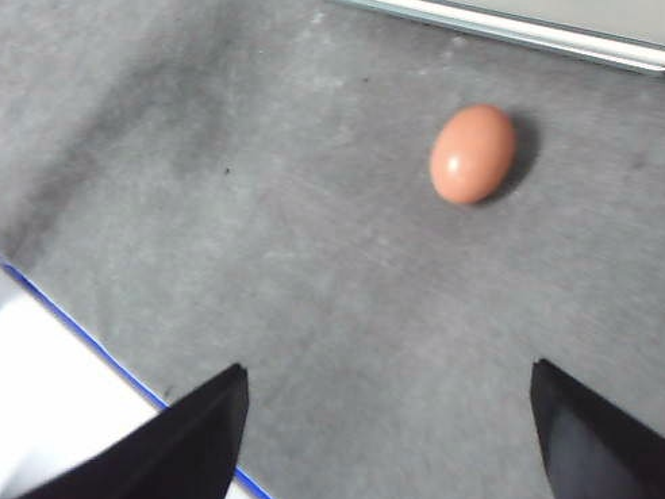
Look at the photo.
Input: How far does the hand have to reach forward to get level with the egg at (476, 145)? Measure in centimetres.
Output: 22.0 cm.
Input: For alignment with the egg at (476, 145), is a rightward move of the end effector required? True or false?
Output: True.
